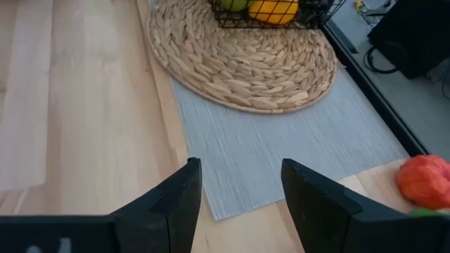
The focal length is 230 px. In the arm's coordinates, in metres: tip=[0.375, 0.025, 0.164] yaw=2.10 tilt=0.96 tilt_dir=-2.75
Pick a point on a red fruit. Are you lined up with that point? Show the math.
Red fruit: pixel (422, 178)
Spot straight below the gripper: (201, 231)
Offset right in the picture ≈ 0.296 m
Offset up in the picture ≈ 0.070 m
Picture right, in the arm's axes = (cos(yaw), sin(yaw)) = (cos(2.10), sin(2.10)) = (-0.505, 0.863)
Picture up, in the arm's axes = (-sin(yaw), cos(yaw)) = (-0.863, -0.505)
Move = offset right × picture right + offset up × picture up = 0.296 × (-0.505, 0.863) + 0.070 × (-0.863, -0.505) = (-0.210, 0.220) m
Target = tip + move = (0.375, 0.025) + (-0.210, 0.220) = (0.165, 0.245) m
Distance to move = √((-0.210)² + 0.220²) = 0.304 m
Lined up (within 0.02 m)? 0.304 ≥ 0.02, so no
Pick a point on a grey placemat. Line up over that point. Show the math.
Grey placemat: pixel (335, 135)
Spot straight below the gripper: (201, 231)
Offset right in the picture ≈ 0.210 m
Offset up in the picture ≈ 0.151 m
Picture right, in the arm's axes = (cos(yaw), sin(yaw)) = (cos(2.10), sin(2.10)) = (-0.505, 0.863)
Picture up, in the arm's axes = (-sin(yaw), cos(yaw)) = (-0.863, -0.505)
Move = offset right × picture right + offset up × picture up = 0.210 × (-0.505, 0.863) + 0.151 × (-0.863, -0.505) = (-0.236, 0.105) m
Target = tip + move = (0.375, 0.025) + (-0.236, 0.105) = (0.139, 0.130) m
Distance to move = √((-0.236)² + 0.105²) = 0.258 m
Lined up to begin with (within 0.02 m)? 0.258 ≥ 0.02, so no
